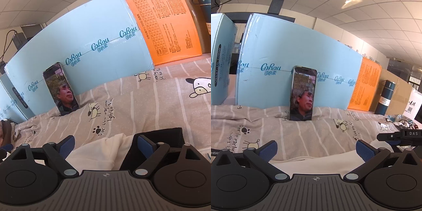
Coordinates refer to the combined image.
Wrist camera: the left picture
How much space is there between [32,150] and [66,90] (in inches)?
11.26

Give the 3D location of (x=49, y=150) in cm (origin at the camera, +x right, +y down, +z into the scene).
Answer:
(-4.1, 3.3, 7.9)

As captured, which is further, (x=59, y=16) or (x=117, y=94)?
(x=59, y=16)

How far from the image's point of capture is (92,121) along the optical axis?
25.6cm

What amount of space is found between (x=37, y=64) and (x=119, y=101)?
0.29 meters

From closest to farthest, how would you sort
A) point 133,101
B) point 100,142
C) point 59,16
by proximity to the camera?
point 100,142 < point 133,101 < point 59,16

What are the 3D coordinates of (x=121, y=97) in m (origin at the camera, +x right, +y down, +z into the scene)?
(0.034, -0.016, 0.252)

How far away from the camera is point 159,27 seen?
30.6cm

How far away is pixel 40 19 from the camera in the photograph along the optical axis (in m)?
2.80

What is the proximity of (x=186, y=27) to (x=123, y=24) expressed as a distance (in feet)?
0.71

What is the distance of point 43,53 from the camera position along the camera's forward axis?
316 mm

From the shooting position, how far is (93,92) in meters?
0.35

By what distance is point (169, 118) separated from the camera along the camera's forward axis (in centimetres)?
17.0

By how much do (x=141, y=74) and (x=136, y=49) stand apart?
0.08m

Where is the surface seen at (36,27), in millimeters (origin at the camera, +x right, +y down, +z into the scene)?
(-2327, -2659, 2990)

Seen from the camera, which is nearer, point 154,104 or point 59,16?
point 154,104

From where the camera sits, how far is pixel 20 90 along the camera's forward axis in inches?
14.85

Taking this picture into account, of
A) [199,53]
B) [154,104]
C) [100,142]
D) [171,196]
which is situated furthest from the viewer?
[199,53]

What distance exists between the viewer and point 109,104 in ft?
0.85

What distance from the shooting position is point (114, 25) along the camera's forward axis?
28.6 cm

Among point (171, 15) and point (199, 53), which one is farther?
point (199, 53)

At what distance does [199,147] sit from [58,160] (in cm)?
14.8

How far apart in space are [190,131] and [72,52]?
34.2 cm
